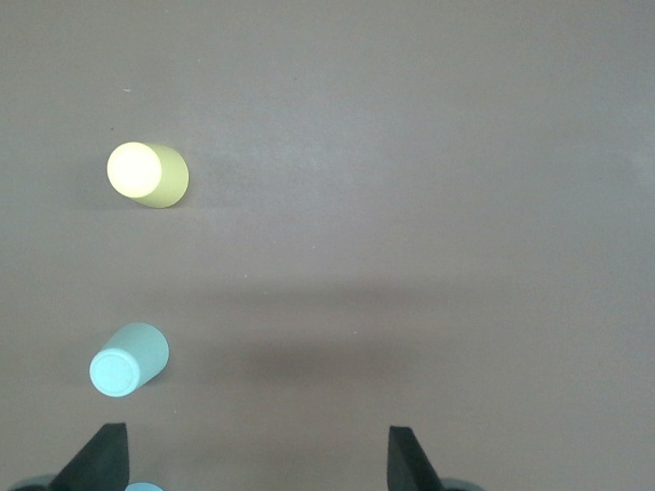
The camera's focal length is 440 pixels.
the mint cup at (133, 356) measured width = 6.6 cm
